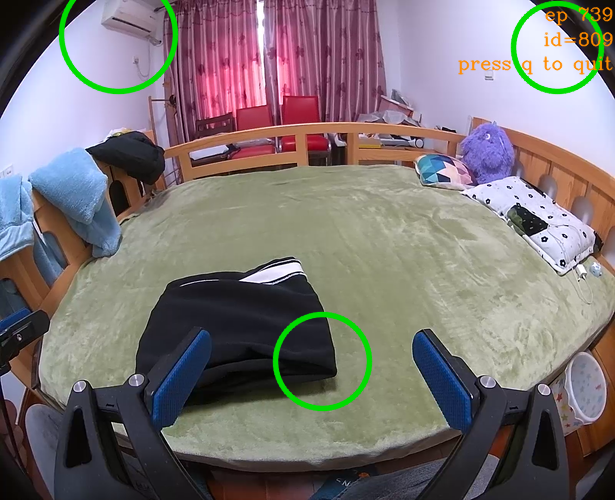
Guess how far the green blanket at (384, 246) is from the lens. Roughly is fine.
60 cm
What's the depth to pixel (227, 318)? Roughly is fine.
34 cm
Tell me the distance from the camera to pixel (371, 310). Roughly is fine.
42 cm
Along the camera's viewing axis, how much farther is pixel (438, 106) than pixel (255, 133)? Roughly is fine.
43 cm
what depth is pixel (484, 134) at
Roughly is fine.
89 cm
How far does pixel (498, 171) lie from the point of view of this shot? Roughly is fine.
90 cm
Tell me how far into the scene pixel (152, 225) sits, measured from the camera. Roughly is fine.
79 cm
